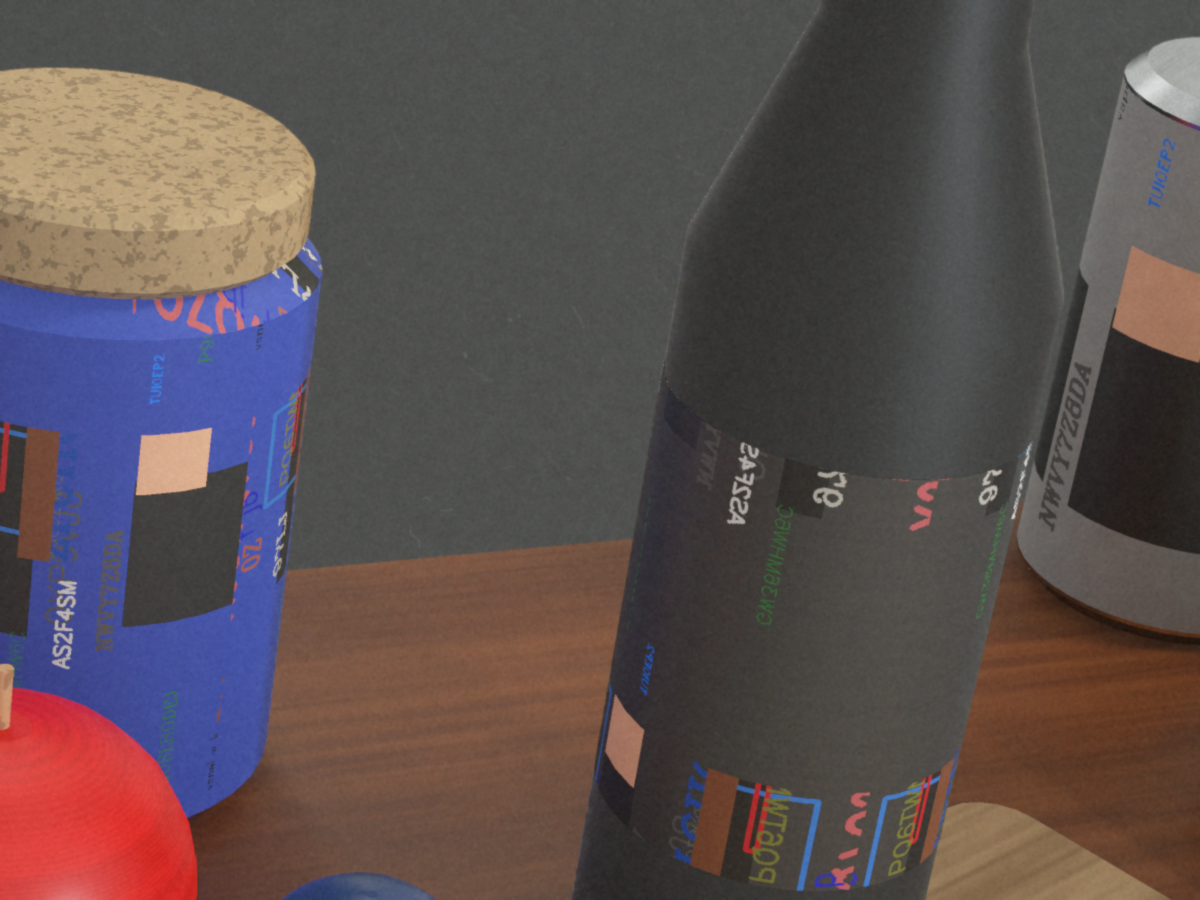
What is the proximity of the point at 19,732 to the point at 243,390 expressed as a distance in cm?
7.8

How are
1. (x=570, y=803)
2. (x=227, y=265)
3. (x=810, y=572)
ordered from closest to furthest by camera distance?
1. (x=810, y=572)
2. (x=227, y=265)
3. (x=570, y=803)

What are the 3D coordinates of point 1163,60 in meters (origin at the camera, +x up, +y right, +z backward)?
(0.084, 0.121, -0.663)

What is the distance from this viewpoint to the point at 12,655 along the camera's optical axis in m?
0.528

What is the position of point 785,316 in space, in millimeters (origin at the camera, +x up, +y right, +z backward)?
(20, 28, -461)

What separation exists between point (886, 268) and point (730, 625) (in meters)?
0.064

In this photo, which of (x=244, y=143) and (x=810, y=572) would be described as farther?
(x=244, y=143)

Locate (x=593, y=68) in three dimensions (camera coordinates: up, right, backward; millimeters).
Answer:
(365, -6, -2953)

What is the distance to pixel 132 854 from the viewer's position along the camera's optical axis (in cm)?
46.7

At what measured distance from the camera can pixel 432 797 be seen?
585mm

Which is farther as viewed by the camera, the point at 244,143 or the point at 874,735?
the point at 244,143

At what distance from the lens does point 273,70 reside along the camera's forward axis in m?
2.813

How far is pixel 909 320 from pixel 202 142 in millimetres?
142

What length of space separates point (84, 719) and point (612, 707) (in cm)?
8.8

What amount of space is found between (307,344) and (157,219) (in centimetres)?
4.6

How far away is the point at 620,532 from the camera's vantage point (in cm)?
208.3

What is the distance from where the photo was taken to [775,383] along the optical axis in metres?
0.465

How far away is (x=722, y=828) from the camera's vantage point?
0.496 meters

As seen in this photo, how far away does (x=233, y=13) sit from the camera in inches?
115.79

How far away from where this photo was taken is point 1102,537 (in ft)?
2.229

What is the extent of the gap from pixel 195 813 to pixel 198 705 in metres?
0.024

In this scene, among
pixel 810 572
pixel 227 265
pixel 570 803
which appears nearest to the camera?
pixel 810 572

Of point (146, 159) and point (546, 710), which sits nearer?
point (146, 159)
